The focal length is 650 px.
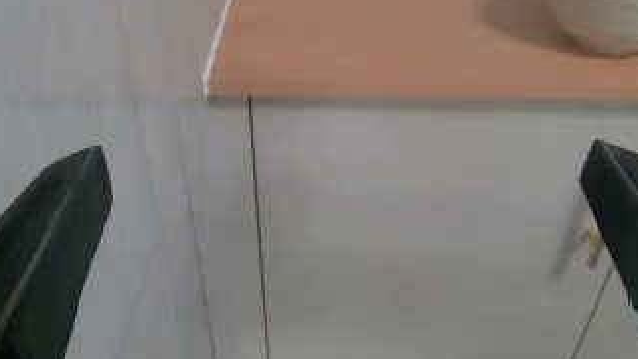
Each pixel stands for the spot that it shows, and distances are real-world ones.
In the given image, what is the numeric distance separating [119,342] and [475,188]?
0.41m

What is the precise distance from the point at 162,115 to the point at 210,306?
246mm

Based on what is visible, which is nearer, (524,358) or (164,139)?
(164,139)

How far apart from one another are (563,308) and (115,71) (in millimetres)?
640

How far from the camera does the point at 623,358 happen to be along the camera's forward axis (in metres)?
0.83

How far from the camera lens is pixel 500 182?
25.41 inches

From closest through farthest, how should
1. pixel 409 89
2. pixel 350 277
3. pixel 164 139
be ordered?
1. pixel 164 139
2. pixel 409 89
3. pixel 350 277

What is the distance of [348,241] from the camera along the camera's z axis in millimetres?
695

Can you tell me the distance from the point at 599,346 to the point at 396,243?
33.3cm

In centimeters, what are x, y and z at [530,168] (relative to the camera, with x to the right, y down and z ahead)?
(20.8, -1.1, 63.5)

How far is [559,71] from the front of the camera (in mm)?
568

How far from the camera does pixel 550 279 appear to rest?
2.435 ft

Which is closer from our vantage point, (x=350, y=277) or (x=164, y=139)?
(x=164, y=139)

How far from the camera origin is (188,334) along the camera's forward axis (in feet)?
1.67

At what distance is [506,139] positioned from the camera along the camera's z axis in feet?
2.00

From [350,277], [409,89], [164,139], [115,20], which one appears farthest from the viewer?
[350,277]

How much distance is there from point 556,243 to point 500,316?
5.18 inches

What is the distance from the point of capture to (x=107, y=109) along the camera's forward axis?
30.9cm

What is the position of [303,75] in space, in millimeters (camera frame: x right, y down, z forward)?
(-13, -87, 543)

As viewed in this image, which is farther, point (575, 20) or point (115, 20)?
point (575, 20)

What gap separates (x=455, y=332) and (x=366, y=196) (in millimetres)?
263

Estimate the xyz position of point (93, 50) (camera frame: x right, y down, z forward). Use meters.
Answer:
(-0.102, -0.059, 0.290)

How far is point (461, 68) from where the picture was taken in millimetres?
564
